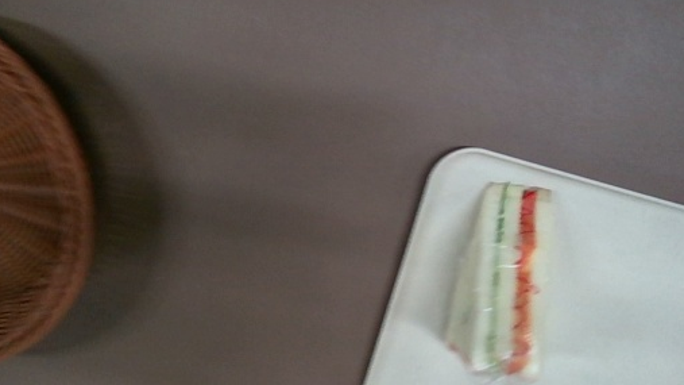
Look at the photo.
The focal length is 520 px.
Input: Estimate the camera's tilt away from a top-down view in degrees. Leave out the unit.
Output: 13
